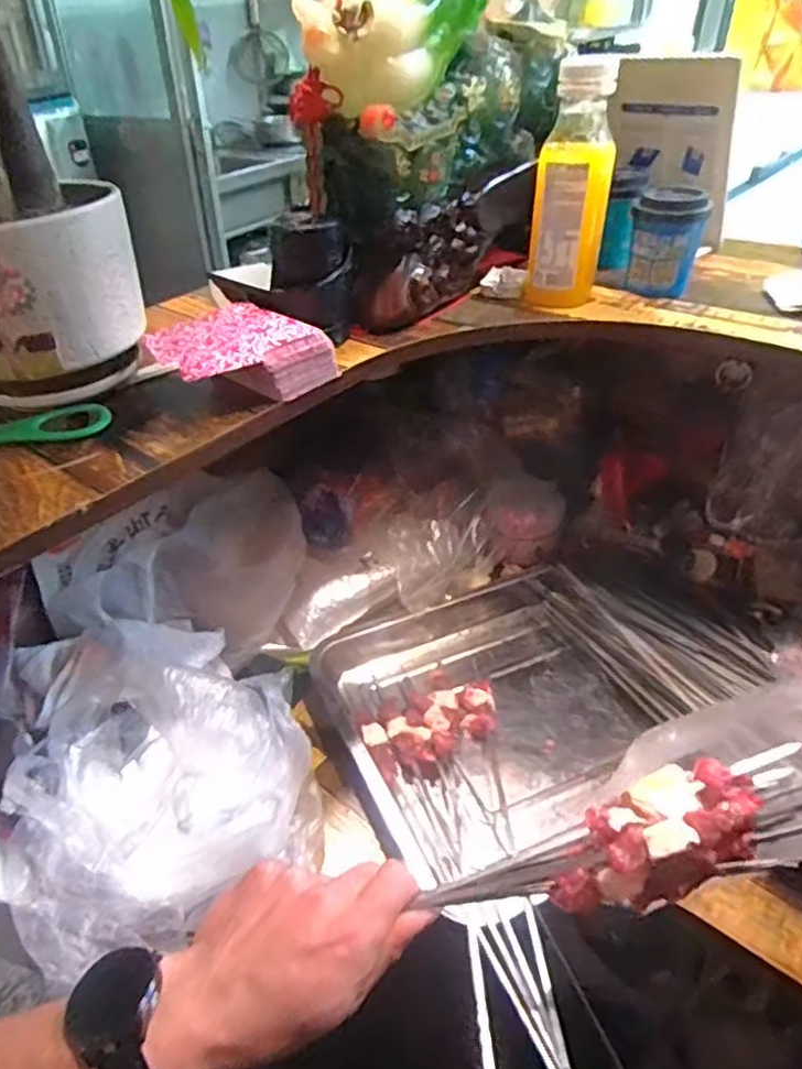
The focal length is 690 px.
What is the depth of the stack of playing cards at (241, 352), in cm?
50.2
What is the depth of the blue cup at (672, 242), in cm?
57.5
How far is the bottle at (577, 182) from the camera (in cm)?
54.1
